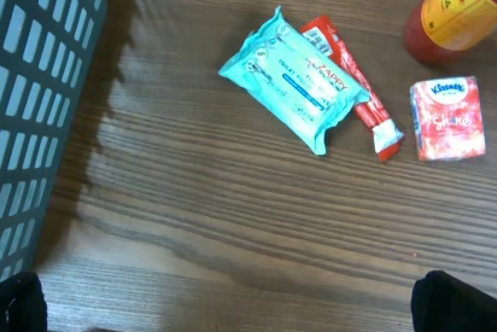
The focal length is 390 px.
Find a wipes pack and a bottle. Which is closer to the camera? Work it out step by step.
Wipes pack: pixel (278, 68), depth ≈ 35.9 cm
Bottle: pixel (460, 13), depth ≈ 29.6 cm
Comparison: 29.6 < 35.9
Closer: bottle
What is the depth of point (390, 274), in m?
0.377
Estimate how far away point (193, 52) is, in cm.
39.1
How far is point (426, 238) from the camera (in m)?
0.378
